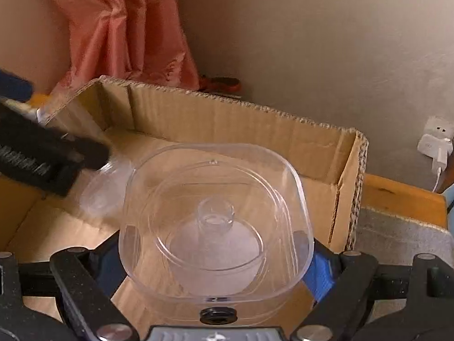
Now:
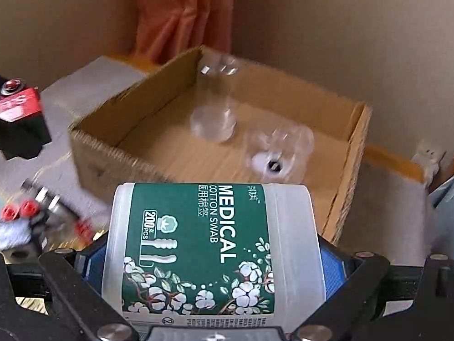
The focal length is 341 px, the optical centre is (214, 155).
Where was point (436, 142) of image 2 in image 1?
[447, 118]
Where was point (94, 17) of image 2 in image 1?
[13, 41]
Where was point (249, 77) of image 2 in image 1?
[176, 111]
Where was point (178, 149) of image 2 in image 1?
hidden
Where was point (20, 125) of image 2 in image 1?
moved
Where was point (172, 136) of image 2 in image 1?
[69, 230]
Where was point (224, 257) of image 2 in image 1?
out of view
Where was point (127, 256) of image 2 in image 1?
moved
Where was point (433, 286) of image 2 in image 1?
on the gripper
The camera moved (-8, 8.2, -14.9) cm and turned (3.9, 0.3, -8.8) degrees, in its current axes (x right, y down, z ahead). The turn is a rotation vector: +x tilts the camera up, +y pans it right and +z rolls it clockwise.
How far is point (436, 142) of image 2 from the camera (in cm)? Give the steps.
Match in image 1: (447, 118)
Lens distortion: too large to triangulate
Depth by eye ≈ 83.6 cm
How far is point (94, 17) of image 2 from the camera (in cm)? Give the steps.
Match in image 1: (13, 41)
Lens distortion: too large to triangulate
Depth by eye ≈ 72.1 cm
